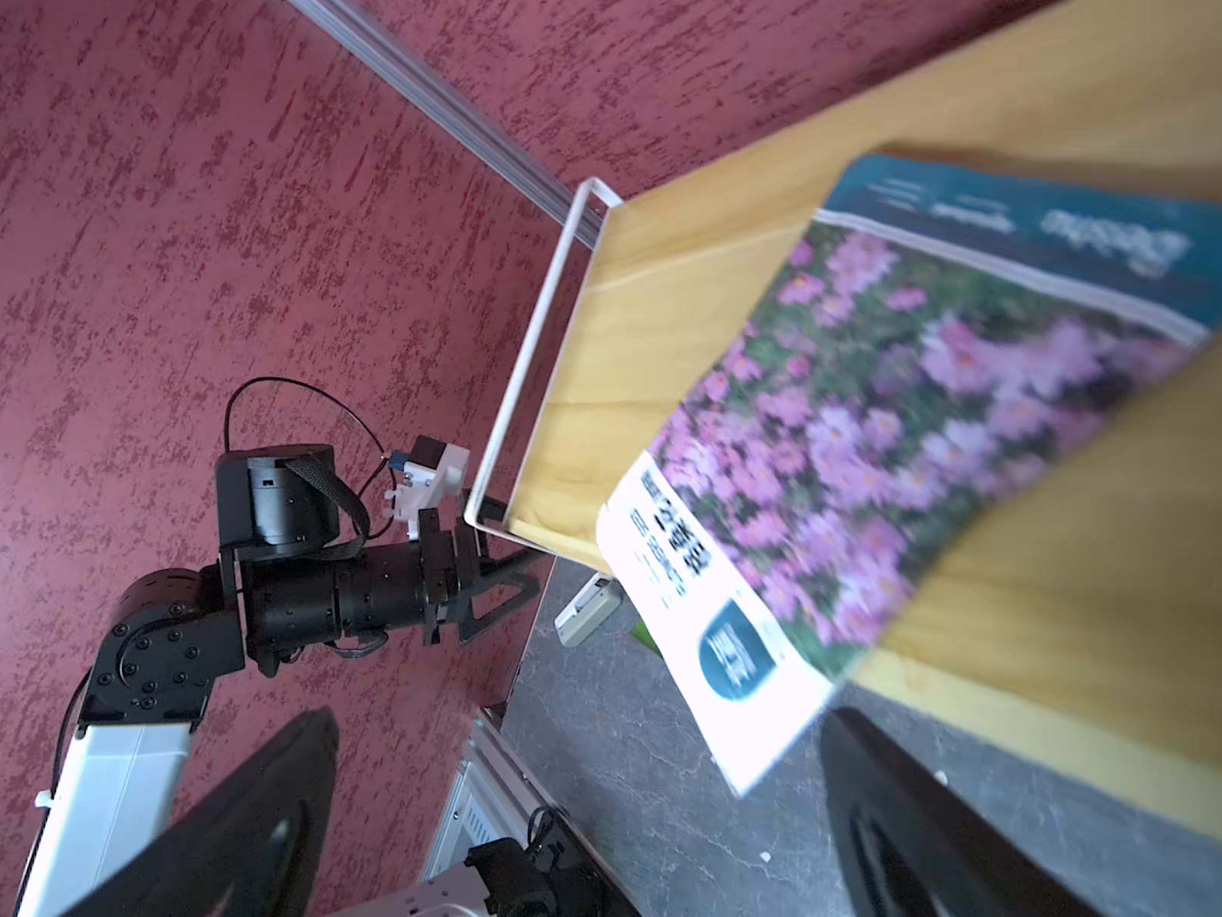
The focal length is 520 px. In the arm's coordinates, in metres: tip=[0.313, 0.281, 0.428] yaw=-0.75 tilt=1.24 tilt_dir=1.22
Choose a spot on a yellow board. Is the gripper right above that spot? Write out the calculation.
Yellow board: pixel (1104, 632)
Where the gripper would land: (1072, 804)
Gap right in the image: about 0.072 m
Gap up in the image: about 0.019 m
Image right, in the arm's axes = (cos(yaw), sin(yaw)) = (cos(-0.75), sin(-0.75)) = (0.732, -0.682)
Image up, in the arm's axes = (-sin(yaw), cos(yaw)) = (0.682, 0.732)
Move = gap right * image right + gap up * image up = 0.072 * (0.732, -0.682) + 0.019 * (0.682, 0.732) = (0.066, -0.035) m
New position = tip + move = (0.313, 0.281) + (0.066, -0.035) = (0.379, 0.246) m
Distance to move = sqrt(0.066^2 + (-0.035)^2) = 0.075 m
Lined up (within 0.02 m)? 0.075 >= 0.02, so no
